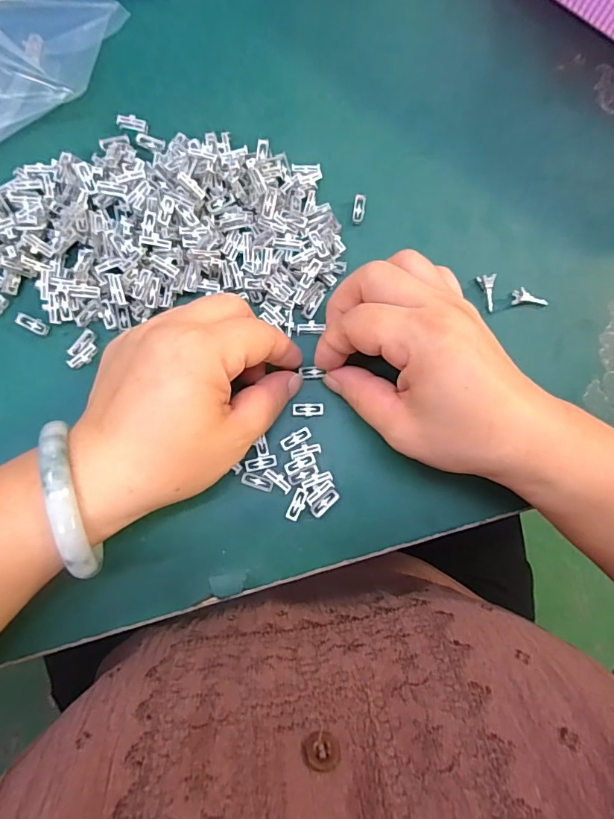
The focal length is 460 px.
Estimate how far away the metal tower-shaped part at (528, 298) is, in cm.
26.0
